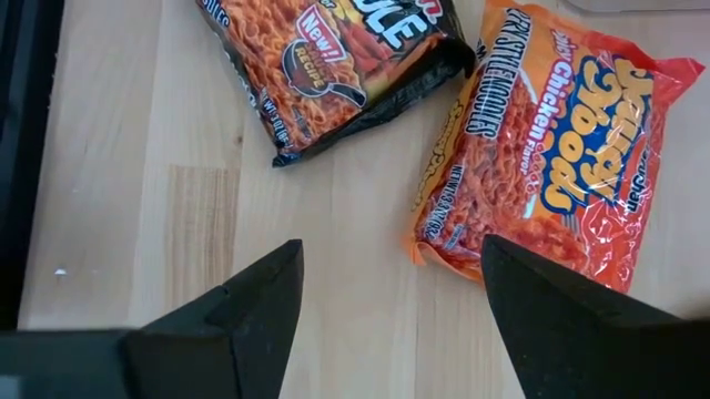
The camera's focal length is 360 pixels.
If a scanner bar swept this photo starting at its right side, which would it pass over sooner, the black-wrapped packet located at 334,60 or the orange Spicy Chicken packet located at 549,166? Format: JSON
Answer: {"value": "the orange Spicy Chicken packet"}
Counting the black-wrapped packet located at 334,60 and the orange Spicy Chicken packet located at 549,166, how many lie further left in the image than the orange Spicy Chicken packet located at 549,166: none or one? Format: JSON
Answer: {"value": "one"}
